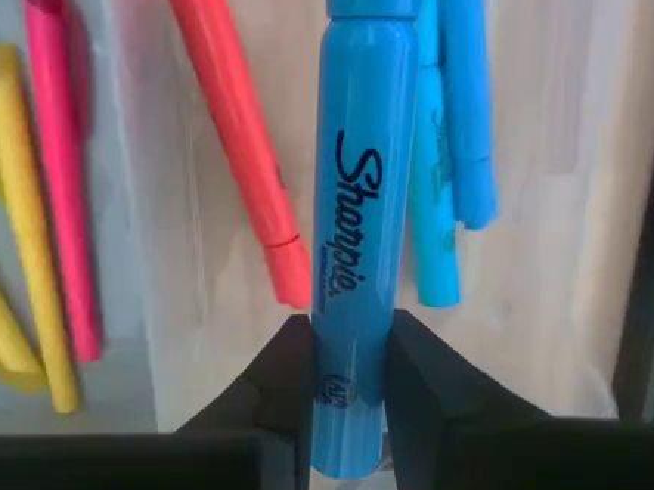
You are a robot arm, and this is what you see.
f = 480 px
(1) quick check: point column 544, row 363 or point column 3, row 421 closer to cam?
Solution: Point column 3, row 421
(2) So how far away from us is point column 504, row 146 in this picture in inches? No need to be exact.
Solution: 8 inches
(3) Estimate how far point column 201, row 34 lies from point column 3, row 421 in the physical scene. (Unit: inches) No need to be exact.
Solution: 7 inches
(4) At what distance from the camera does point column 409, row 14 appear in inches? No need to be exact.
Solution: 3 inches
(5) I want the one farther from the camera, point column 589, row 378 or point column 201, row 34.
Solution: Point column 589, row 378
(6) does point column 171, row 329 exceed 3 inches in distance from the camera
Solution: Yes
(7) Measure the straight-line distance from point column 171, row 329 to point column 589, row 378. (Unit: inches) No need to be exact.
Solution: 9 inches
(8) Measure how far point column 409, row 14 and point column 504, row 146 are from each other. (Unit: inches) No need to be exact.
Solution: 6 inches
